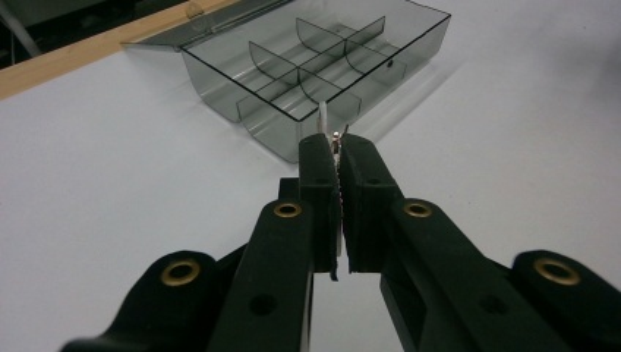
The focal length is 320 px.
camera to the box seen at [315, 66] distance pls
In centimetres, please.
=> Roughly 26.1 centimetres from the viewpoint.
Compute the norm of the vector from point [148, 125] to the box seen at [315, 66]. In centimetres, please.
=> I'd say 14.0 centimetres.
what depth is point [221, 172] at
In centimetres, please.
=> It's roughly 21.4 centimetres from the lens.
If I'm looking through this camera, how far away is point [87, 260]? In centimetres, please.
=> 17.5 centimetres.
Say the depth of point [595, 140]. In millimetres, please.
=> That's 227 millimetres.
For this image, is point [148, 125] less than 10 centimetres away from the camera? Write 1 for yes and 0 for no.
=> 0
